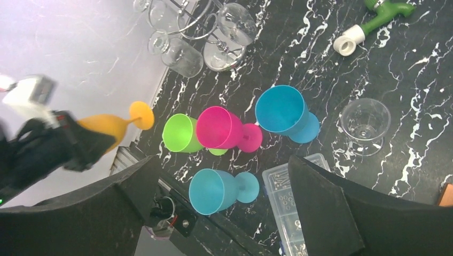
Question: Along the approach axis, how far is the blue cup @ column 217, row 189 ahead of the jaws (inches)?
Answer: 5.6 inches.

Question: If I'm looking through this camera, how far away is the pink cup @ column 235, row 136 (inches)?
Answer: 17.9 inches.

Question: Exercise: find the lateral displacement from the fingertips to the blue cup @ column 217, row 189. Measure in inches.
Answer: Left: 0.6 inches.

Question: Determine whether the pink cup @ column 235, row 136 is positioned to the right of the gripper in the frame. Return a boolean.
Answer: True

